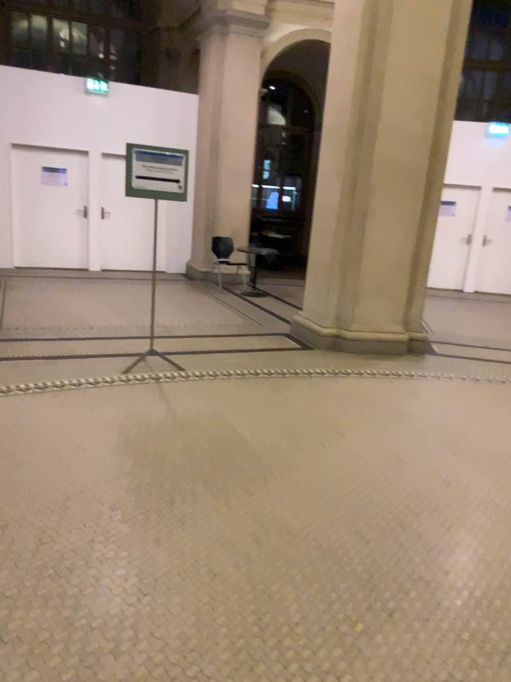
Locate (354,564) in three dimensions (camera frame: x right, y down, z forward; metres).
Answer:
(0.43, 0.99, 2.42)

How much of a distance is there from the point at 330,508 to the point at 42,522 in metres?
1.38

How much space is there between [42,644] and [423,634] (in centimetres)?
134

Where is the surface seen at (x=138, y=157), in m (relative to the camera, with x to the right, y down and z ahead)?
(-0.91, -1.39, 4.43)

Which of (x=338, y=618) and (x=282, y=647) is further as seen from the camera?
(x=338, y=618)

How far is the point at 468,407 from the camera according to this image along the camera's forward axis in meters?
4.50

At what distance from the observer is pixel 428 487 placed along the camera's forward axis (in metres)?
3.14

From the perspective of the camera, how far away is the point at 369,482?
3.14 metres

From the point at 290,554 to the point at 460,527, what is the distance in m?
0.92

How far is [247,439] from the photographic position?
3.57 meters

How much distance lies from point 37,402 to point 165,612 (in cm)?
229

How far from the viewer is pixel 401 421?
4098 millimetres

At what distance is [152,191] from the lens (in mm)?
4484

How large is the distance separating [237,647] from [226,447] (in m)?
1.55

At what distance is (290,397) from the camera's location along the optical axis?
4.44 m

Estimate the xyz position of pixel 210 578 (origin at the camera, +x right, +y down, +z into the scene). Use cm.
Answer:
(-18, 98, 226)

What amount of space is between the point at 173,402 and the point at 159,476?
1.15 metres

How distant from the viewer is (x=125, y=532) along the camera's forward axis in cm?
253

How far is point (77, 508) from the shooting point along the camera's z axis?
2686 mm
